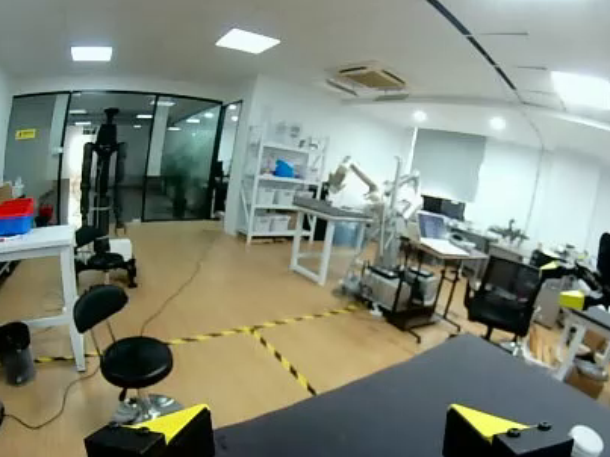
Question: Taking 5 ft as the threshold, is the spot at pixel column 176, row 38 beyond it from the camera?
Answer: yep

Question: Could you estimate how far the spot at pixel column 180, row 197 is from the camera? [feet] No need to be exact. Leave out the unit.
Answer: 16

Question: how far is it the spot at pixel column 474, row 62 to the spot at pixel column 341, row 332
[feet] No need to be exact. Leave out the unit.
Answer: 8

